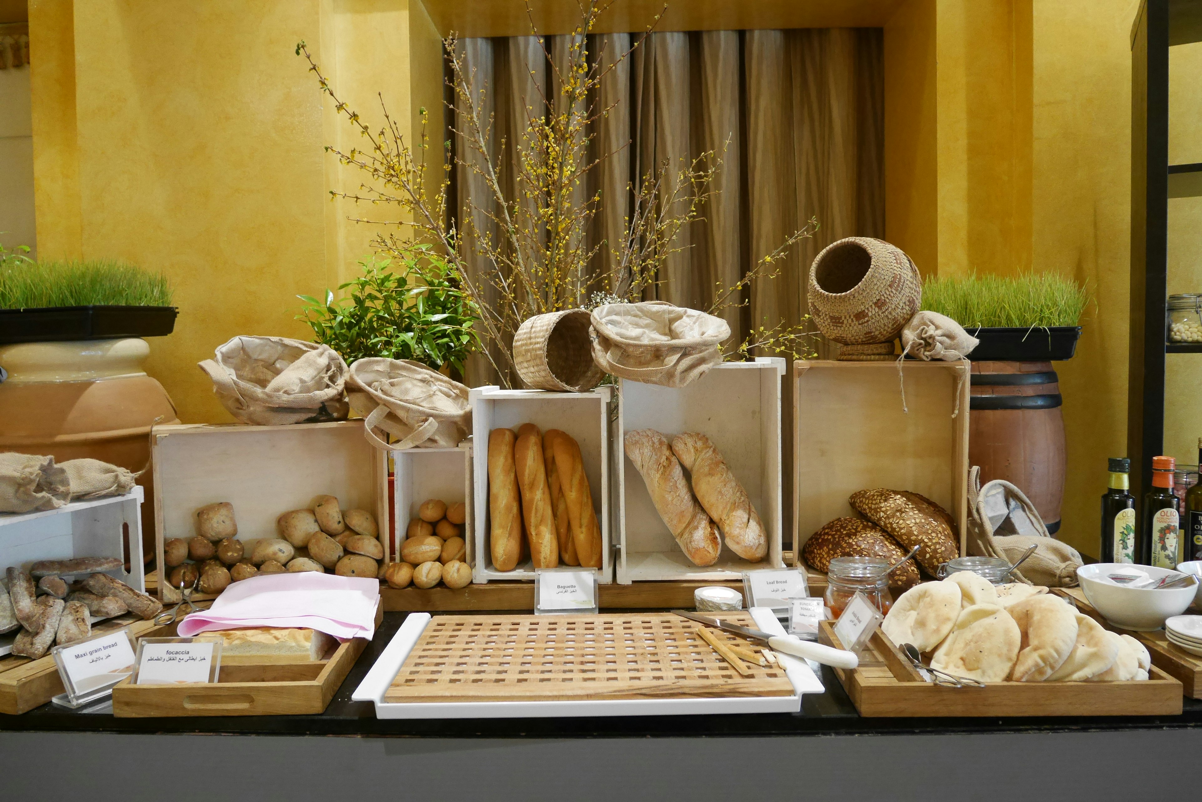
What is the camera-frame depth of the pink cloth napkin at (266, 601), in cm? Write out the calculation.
Opposite edges: (178, 624), (374, 629)
Actual span across the view ≈ 36.0 cm
Span in the image = sqrt((374 - 178)^2 + (629 - 624)^2) = 196 px
Focal length ≈ 790 px
Distance from the camera = focal length * actual span / span in the image = 790 * 36.0 / 196 = 145.1 cm
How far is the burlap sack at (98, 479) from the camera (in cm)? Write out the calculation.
Opposite edges: (69, 480), (138, 474)
Actual span across the view ≈ 13.3 cm
Span in the image = sqrt((138 - 69)^2 + (480 - 474)^2) = 69 px
Distance from the camera = focal length * actual span / span in the image = 790 * 13.3 / 69 = 152.3 cm
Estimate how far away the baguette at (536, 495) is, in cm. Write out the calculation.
Opposite edges: (524, 423), (546, 568)
Actual span across the view ≈ 31.7 cm
Span in the image = sqrt((546 - 524)^2 + (568 - 423)^2) = 147 px
Distance from the camera = focal length * actual span / span in the image = 790 * 31.7 / 147 = 170.4 cm
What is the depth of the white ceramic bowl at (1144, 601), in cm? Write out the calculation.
Opposite edges: (1079, 585), (1195, 593)
Actual span across the view ≈ 19.9 cm
Span in the image = sqrt((1195 - 1079)^2 + (593 - 585)^2) = 116 px
Distance from the camera = focal length * actual span / span in the image = 790 * 19.9 / 116 = 135.5 cm
